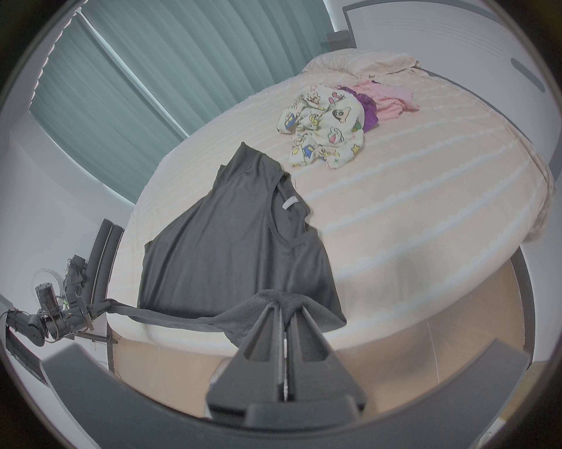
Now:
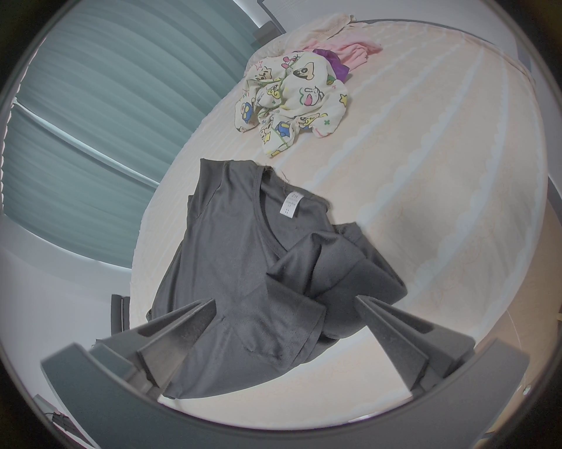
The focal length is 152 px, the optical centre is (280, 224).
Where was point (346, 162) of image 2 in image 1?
[334, 192]
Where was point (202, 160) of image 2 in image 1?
[242, 143]
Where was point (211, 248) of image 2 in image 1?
[227, 210]
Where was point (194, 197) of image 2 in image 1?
[226, 168]
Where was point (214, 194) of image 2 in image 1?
[242, 173]
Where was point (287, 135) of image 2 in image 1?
[308, 156]
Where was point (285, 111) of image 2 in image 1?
[315, 136]
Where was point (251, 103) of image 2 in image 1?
[295, 115]
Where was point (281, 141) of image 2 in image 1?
[303, 159]
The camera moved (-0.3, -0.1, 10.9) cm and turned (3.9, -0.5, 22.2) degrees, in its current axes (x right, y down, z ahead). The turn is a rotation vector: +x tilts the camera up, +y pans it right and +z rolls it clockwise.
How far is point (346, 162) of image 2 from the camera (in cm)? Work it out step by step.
Match in image 1: (334, 192)
Lens distortion: too large to triangulate
Depth by eye ≈ 16.7 cm
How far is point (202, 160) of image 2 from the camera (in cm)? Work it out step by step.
Match in image 1: (242, 143)
Lens distortion: too large to triangulate
Depth by eye ≈ 31.0 cm
